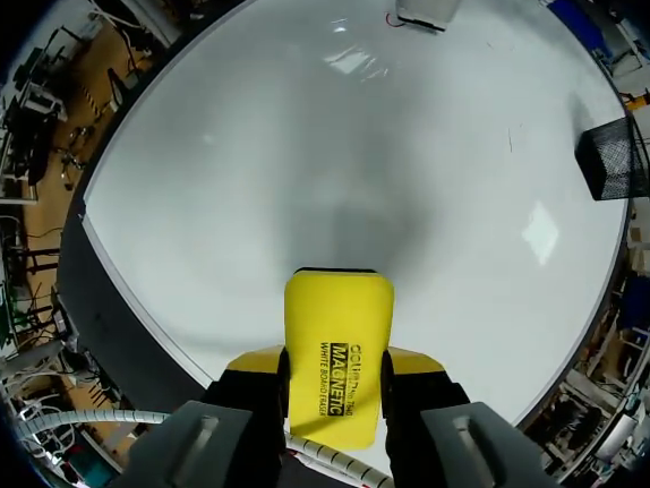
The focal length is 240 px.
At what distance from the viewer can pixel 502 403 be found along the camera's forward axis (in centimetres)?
16.1

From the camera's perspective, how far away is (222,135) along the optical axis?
0.527ft

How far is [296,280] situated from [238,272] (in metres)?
0.080

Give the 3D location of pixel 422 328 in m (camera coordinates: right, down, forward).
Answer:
(0.073, 0.064, 0.161)

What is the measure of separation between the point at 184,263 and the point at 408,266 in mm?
171

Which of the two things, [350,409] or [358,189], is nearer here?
[350,409]

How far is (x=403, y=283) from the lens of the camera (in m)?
0.160

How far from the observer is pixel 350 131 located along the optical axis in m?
0.156

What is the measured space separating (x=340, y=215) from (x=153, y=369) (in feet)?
0.795

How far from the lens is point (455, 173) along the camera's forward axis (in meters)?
0.154

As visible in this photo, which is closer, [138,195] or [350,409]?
[350,409]

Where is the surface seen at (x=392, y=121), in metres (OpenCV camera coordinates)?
(0.049, -0.090, 0.154)

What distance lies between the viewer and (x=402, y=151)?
0.155 meters

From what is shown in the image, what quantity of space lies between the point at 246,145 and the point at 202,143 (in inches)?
1.62

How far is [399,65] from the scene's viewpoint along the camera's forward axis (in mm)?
151

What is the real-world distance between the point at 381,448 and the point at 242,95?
1.132ft

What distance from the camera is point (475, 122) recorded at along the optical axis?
15.0 centimetres

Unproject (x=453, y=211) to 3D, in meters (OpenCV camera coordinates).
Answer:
(0.093, -0.024, 0.155)

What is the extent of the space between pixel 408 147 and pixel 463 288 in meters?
0.113

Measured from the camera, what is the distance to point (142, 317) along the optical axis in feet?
0.564
